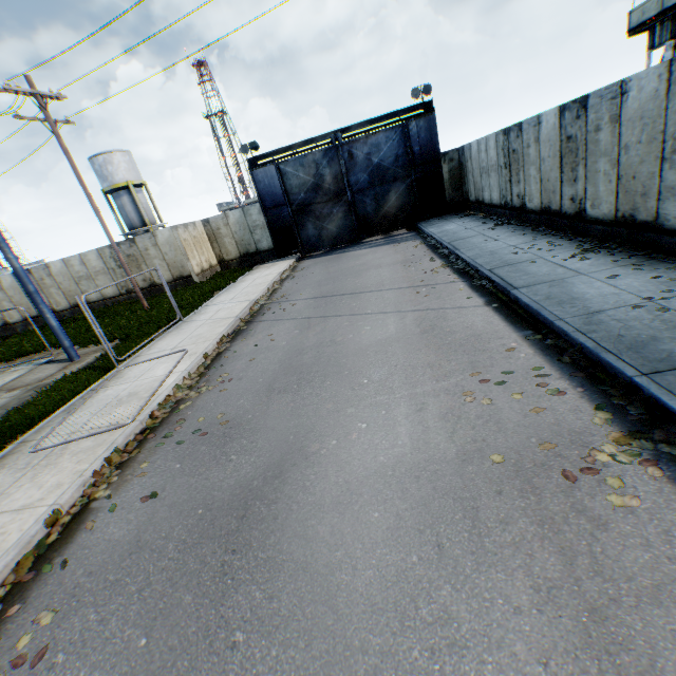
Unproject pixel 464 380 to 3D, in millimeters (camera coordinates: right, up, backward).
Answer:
(1930, -654, -5168)

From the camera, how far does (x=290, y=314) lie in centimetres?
1080

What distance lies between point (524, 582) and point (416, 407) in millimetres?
2464

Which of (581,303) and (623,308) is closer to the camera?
(623,308)

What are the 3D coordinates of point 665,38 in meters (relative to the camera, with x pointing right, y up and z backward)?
(14.62, 13.34, -15.06)

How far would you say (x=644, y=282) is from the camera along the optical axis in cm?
609

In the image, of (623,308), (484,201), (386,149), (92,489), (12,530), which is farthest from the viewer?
(386,149)

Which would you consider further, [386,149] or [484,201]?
[386,149]

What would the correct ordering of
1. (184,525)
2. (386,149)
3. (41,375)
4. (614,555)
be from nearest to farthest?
(614,555) < (184,525) < (41,375) < (386,149)

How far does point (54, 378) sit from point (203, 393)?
6760 millimetres

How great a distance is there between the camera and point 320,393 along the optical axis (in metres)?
5.93

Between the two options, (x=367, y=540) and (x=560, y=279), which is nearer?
(x=367, y=540)

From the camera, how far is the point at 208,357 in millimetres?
8992

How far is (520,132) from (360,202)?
10490mm

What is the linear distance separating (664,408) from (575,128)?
850cm

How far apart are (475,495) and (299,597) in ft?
6.21

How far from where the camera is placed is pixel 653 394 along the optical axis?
3723mm

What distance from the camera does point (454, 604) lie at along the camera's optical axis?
2596 mm

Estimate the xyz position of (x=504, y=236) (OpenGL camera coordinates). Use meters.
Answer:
(5.89, 3.61, -11.97)

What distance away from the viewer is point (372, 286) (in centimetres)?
1123

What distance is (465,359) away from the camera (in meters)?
5.70

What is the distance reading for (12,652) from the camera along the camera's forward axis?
316cm

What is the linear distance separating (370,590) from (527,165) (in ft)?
44.3
